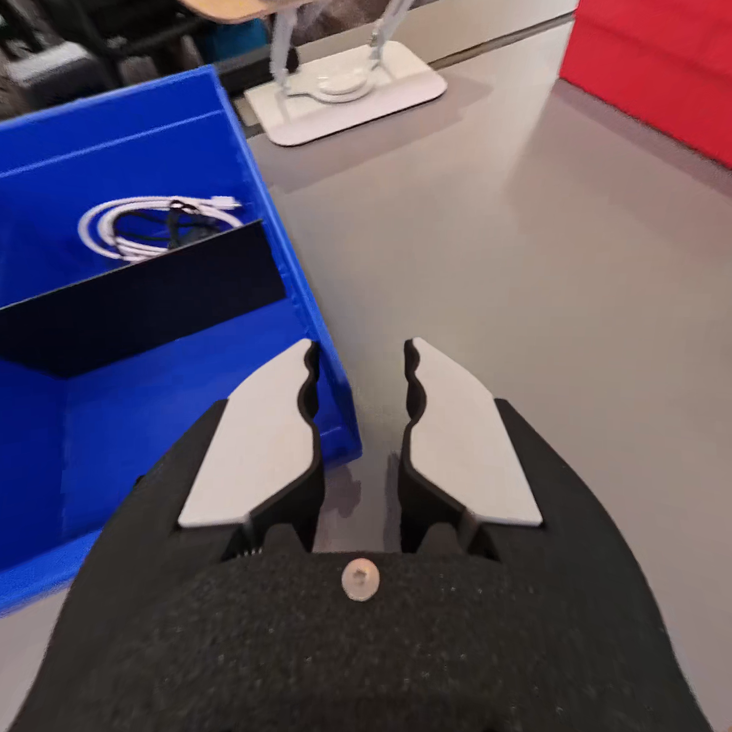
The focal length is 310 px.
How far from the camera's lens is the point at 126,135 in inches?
9.46

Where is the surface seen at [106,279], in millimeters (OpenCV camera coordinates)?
(-153, -51, 181)

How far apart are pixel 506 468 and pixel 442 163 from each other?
34.7 centimetres

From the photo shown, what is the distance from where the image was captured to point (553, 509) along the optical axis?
0.063m

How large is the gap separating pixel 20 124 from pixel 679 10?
527 millimetres

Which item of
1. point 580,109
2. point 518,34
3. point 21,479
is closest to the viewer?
point 21,479

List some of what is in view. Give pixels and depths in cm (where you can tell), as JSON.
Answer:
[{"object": "black cable", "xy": [174, 222]}, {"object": "coiled white cable", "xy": [103, 225]}, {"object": "black divider", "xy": [138, 301], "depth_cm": 20.3}, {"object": "white base plate", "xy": [416, 79], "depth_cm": 38.6}, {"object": "red box", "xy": [653, 71], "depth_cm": 29.5}, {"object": "grey table", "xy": [515, 277], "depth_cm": 25.6}]

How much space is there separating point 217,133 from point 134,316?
0.567ft

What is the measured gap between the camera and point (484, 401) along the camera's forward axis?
0.091m

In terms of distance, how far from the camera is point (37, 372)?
21.7cm

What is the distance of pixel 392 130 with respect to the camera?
0.353 m

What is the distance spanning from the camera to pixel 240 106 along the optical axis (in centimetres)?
39.5

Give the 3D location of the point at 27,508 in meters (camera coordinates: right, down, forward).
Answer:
(-0.199, 0.084, 0.180)

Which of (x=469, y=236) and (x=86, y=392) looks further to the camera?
(x=469, y=236)

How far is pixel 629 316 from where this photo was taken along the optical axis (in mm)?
234

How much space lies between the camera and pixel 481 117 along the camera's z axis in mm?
351

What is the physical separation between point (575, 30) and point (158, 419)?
56.0 cm

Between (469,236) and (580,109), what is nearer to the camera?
(469,236)
